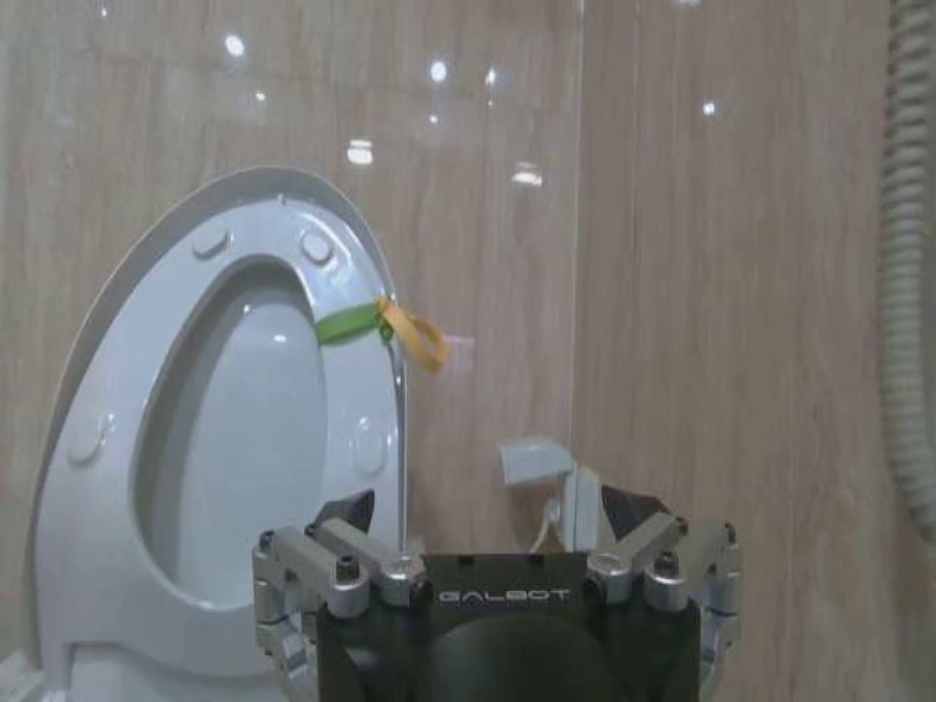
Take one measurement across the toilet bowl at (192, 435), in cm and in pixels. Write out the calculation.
Physical size ≈ 37.3 cm
Opposite edges: (48, 435), (402, 435)
Apparent size = 402 − 48 = 354 px
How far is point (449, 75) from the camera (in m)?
0.89
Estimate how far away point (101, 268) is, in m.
0.81
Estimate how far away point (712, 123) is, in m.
0.46
